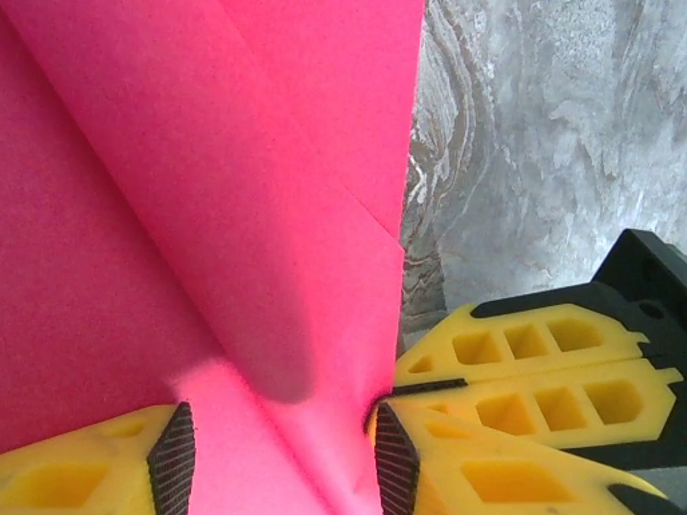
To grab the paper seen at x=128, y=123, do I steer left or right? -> Left.
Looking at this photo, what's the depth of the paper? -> 6.5 centimetres.
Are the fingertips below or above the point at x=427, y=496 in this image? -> Above.
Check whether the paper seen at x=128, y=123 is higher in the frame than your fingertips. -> Yes.
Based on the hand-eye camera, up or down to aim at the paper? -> Up.
